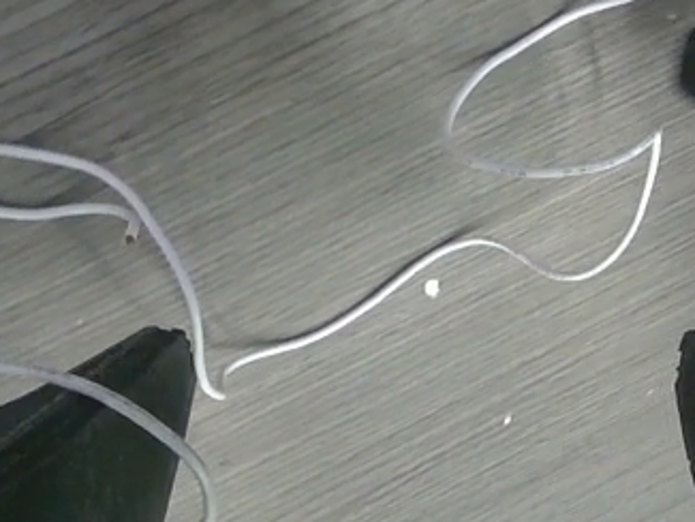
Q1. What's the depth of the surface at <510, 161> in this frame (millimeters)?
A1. The depth is 184 mm.

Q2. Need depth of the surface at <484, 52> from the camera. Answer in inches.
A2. Roughly 6.5 in.

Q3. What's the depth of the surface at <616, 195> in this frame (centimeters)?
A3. That's 19.9 cm.

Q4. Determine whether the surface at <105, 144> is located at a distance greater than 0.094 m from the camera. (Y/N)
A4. Y.

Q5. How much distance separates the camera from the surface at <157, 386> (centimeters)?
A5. It's roughly 13.3 cm from the lens.

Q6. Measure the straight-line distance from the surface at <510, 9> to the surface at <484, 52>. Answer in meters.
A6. Around 0.010 m.

